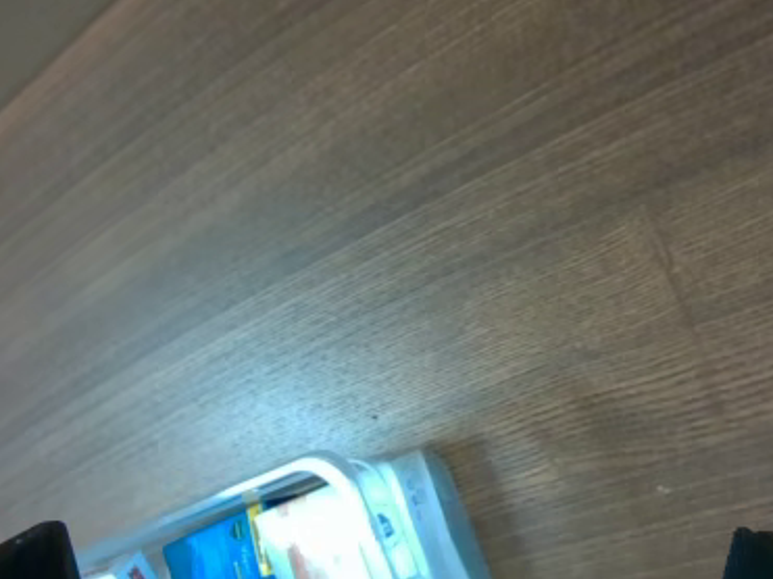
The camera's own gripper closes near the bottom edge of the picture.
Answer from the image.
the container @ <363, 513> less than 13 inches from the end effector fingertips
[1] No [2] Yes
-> [2]
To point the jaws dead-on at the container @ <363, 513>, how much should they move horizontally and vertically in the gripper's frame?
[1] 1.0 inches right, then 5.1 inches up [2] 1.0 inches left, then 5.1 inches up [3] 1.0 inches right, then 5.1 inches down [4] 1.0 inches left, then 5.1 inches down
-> [4]
